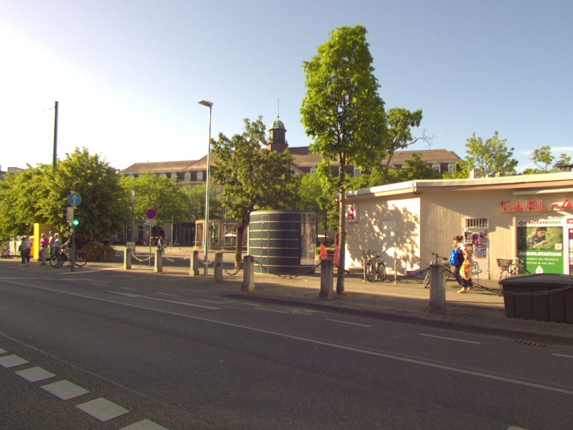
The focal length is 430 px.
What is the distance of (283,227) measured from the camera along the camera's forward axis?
18.3 metres

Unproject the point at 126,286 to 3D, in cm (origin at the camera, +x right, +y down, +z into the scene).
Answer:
(-590, 259, 1589)

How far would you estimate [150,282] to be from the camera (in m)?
17.0

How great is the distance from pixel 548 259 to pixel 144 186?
239 ft

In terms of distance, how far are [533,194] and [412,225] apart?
4.72 m

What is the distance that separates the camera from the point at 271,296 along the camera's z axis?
40.3 ft

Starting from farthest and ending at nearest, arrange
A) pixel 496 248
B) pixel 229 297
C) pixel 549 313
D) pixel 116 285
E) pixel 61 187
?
pixel 61 187, pixel 496 248, pixel 116 285, pixel 229 297, pixel 549 313

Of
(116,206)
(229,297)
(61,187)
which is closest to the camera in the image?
(229,297)

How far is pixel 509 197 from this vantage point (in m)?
17.5

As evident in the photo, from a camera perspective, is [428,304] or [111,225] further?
[111,225]

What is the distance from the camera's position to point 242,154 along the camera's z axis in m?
21.9

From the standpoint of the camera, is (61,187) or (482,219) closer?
(482,219)

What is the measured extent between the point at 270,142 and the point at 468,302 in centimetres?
1491

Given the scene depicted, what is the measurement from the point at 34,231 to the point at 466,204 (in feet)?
104

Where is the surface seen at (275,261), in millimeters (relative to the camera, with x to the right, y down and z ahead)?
(-487, 1924, 18368)

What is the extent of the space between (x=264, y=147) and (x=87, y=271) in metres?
11.6

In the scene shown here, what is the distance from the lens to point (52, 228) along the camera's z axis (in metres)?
29.0

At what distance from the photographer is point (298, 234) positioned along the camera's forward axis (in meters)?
18.3

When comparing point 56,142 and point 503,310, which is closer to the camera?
point 503,310

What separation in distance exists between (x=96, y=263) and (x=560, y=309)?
27.3 m

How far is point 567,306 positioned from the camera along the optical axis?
26.7ft

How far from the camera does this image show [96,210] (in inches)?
1141

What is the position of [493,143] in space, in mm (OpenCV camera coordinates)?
(16021, -5384, 34126)
